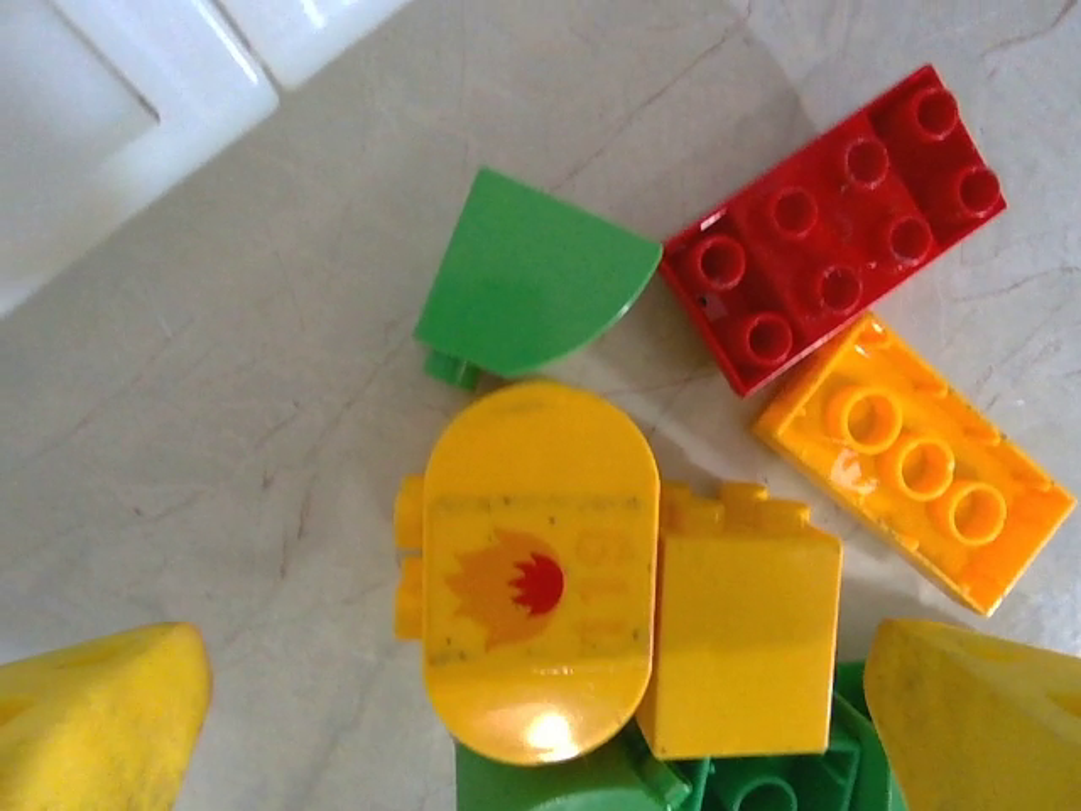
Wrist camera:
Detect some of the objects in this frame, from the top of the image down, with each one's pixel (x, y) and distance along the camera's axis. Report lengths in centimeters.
- white plastic object: [105, 105], 8.8 cm
- red toy brick: [798, 254], 11.9 cm
- green curved toy block: [527, 277], 10.2 cm
- yellow toy block: [867, 419], 13.4 cm
- yellow rounded toy block: [532, 519], 10.6 cm
- yellow toy block: [749, 588], 11.2 cm
- green toy brick: [875, 788], 12.0 cm

